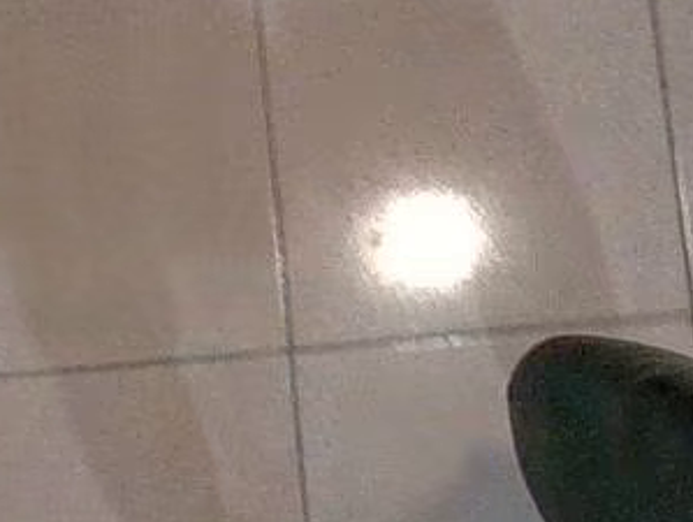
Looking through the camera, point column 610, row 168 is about 69.6 cm away.
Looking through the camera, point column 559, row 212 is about 68.9 cm away.
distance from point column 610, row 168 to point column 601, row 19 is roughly 10.6 cm
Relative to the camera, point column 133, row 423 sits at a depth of 64.1 cm.
